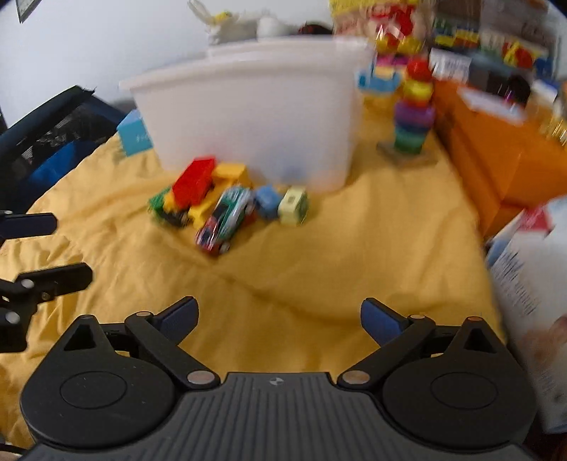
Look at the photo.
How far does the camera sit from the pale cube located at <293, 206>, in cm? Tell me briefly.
About 22.0 centimeters from the camera.

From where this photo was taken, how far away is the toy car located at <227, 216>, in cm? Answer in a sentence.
The depth is 21.2 centimeters.

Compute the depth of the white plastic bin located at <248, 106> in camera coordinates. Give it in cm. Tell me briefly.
Roughly 20.8 centimeters from the viewpoint.

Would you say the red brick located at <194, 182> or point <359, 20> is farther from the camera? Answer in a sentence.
It would be point <359, 20>.

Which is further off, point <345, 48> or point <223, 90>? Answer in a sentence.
It would be point <345, 48>.

